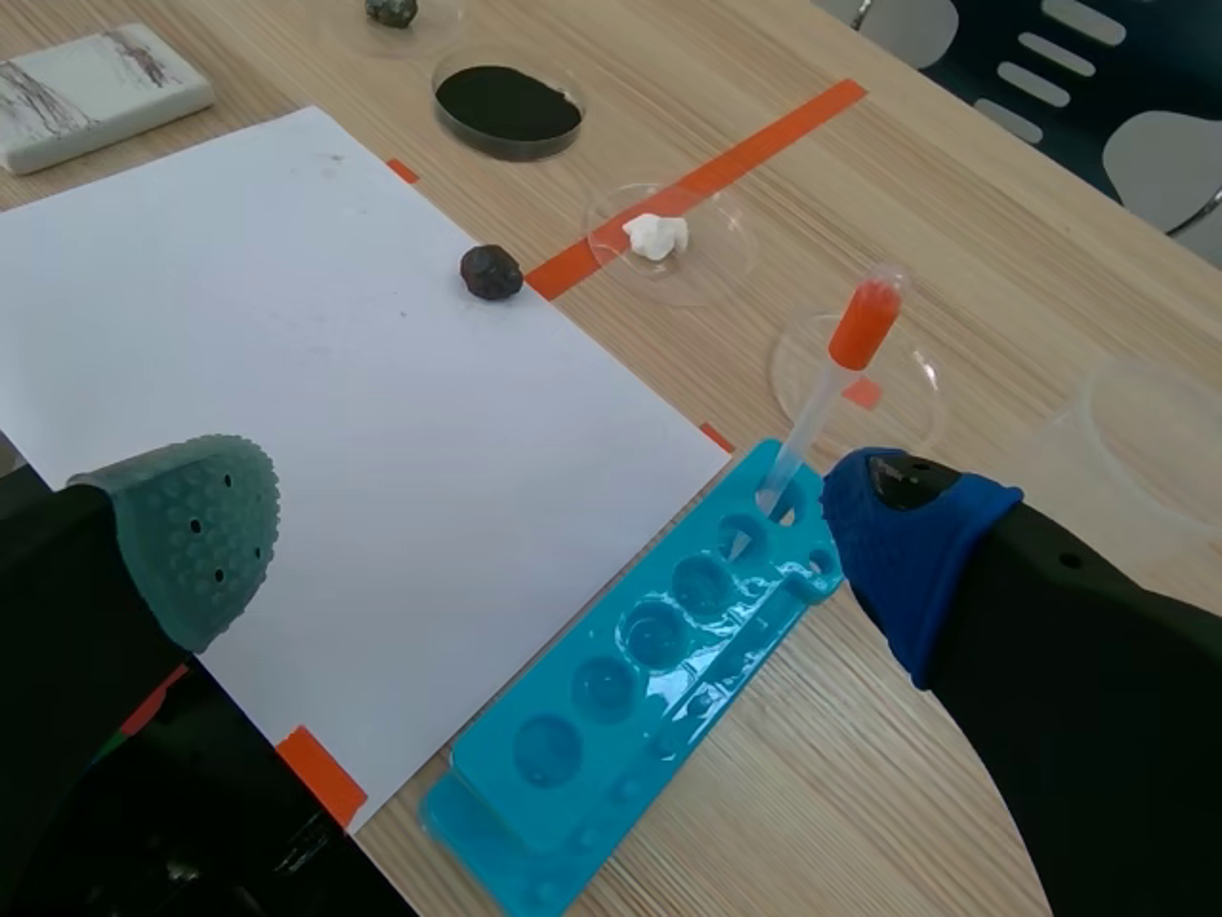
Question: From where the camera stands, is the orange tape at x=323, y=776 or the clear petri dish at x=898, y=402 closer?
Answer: The orange tape

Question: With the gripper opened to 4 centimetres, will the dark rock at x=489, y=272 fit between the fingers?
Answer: Yep

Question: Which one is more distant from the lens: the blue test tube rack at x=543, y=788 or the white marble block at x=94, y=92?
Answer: The white marble block

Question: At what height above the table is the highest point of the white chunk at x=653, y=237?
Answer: 1.5 centimetres

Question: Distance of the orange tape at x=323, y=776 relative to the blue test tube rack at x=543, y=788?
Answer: 9.1 centimetres

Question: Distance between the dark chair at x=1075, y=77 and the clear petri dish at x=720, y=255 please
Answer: 92.2 centimetres

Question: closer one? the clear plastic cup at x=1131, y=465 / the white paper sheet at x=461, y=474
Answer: The white paper sheet

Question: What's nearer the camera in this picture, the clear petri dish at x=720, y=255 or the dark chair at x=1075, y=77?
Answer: The clear petri dish

